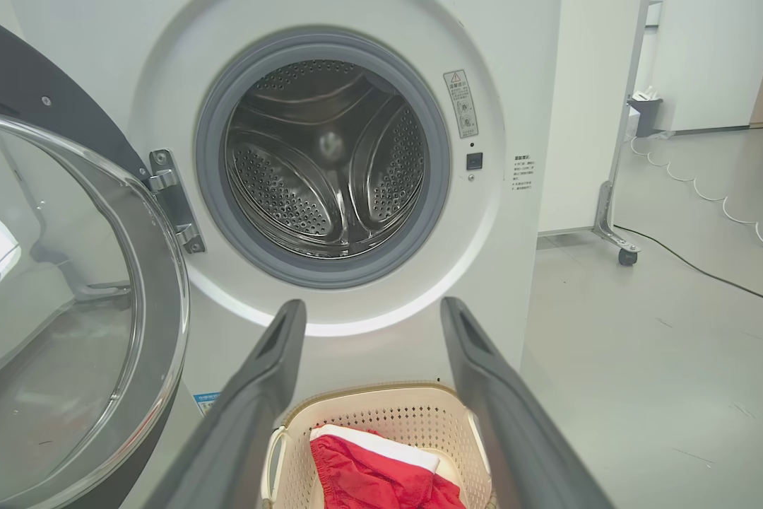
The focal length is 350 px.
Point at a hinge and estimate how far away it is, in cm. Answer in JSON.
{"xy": [176, 202], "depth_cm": 43.0}
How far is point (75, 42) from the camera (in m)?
0.346
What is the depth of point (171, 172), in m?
0.411
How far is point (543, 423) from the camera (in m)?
0.062
